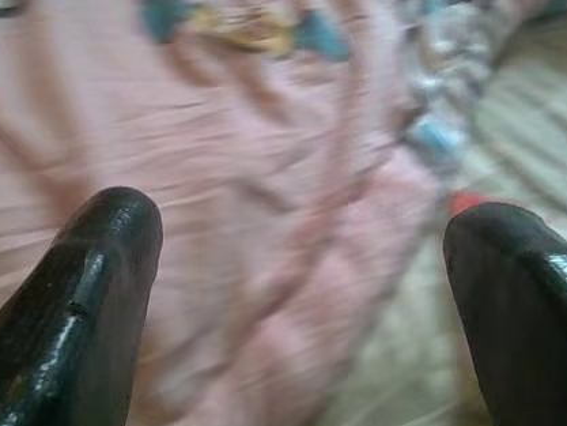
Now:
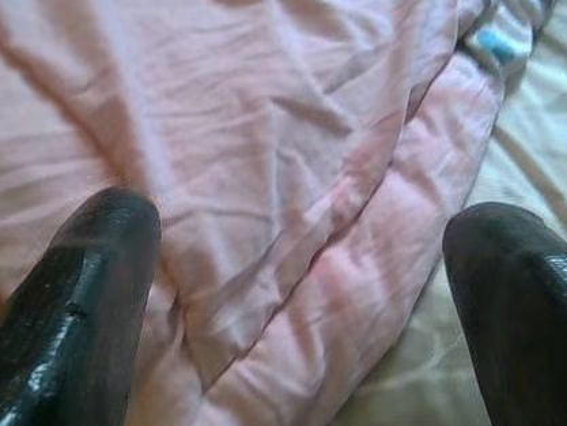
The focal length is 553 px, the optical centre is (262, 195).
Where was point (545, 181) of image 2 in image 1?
hidden
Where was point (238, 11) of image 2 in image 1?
[198, 92]
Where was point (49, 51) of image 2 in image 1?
[26, 126]
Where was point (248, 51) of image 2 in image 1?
[206, 130]
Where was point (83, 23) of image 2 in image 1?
[58, 100]
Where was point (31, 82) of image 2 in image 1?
[8, 155]
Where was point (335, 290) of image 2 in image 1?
[275, 355]
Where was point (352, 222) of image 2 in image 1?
[292, 293]
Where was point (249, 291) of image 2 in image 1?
[197, 355]
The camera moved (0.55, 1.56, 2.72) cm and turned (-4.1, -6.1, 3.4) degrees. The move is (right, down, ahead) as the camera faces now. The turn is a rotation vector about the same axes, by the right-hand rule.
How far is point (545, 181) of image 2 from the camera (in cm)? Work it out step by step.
Match in image 1: hidden, so can't triangulate
Depth by eye ≈ 29.8 cm
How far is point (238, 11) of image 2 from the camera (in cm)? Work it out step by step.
Match in image 1: (198, 92)
Lens distortion: small
Without the rotation = (198, 92) rotated by (4.1, 6.1, -3.4) degrees = (249, 54)
Shift in y = 54 - 11 = 43 px
Pixels from centre = 54 - 195 = -141 px
Depth = (focal length * move down - pixels from centre * move ahead) / shift = (553 * 1.56 - (-141) * 2.72) / 43 = (862.68 - (-383.52)) / 43 = 1246.2 / 43 = 29.0 cm
